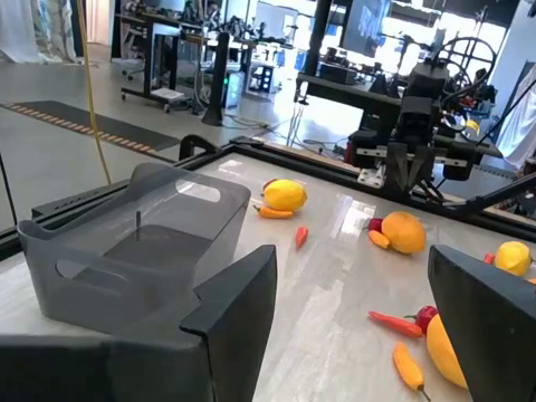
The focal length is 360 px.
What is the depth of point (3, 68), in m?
4.216
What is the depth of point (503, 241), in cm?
68.5
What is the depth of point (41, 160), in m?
2.486
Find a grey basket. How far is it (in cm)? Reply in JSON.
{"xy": [91, 275], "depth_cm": 26.7}
